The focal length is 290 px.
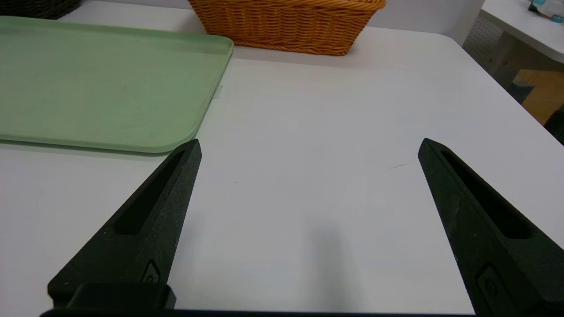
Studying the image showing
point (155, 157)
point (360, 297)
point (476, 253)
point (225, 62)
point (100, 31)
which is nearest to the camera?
point (476, 253)

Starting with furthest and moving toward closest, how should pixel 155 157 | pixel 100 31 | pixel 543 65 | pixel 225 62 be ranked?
pixel 543 65
pixel 100 31
pixel 225 62
pixel 155 157

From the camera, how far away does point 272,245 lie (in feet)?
0.665

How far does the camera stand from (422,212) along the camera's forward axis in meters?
0.233

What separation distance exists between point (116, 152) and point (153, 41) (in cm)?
25.2

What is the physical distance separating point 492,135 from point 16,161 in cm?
47.3

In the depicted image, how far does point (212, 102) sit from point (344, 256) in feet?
0.734

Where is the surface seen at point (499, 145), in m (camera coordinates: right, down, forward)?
(0.235, -0.016, 0.310)

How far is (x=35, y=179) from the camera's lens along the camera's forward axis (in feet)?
0.751

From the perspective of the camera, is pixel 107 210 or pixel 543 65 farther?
pixel 543 65

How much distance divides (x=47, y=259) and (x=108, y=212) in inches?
1.73

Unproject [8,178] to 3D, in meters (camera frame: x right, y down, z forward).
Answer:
(-0.222, 0.015, 0.228)

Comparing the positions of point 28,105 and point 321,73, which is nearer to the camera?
point 28,105

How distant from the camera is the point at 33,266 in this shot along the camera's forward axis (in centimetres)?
18.0

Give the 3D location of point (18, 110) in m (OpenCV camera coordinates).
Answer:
(-0.271, -0.051, 0.289)

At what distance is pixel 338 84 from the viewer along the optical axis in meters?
0.381

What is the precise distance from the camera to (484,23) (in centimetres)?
83.4

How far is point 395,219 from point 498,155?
16.3cm

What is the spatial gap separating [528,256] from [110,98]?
0.364 m

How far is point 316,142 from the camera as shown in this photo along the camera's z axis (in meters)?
0.289

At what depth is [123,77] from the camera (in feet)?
1.149

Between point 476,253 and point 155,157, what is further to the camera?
point 155,157

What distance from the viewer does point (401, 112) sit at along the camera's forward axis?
34.3cm
